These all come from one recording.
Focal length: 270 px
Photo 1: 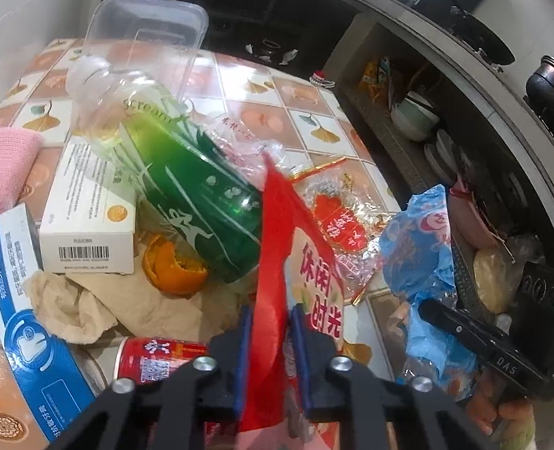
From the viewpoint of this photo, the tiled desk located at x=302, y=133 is 0.35 m away.
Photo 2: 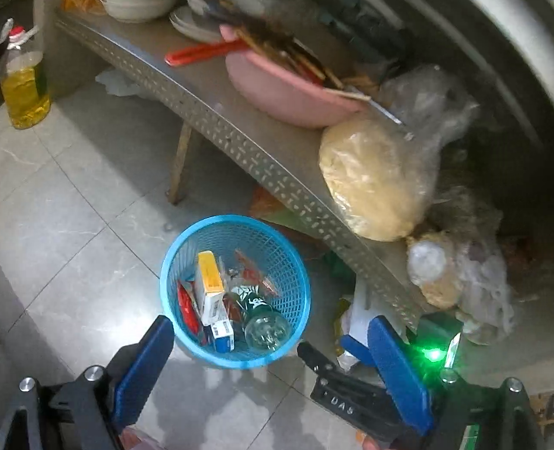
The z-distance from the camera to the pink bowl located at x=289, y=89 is 0.29 m.
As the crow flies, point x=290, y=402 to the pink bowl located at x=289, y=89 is 0.64 m.
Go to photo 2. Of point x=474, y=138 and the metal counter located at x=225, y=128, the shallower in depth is the metal counter located at x=225, y=128.
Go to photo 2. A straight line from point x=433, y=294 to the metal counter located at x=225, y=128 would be 0.39 m long.
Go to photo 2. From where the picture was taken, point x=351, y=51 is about 0.35 m away.
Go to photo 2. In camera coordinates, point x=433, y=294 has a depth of 0.35 m.
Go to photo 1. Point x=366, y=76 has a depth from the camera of 0.88 m.
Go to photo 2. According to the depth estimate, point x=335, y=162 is 0.34 m from the camera.
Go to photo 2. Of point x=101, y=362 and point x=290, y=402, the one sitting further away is point x=290, y=402.
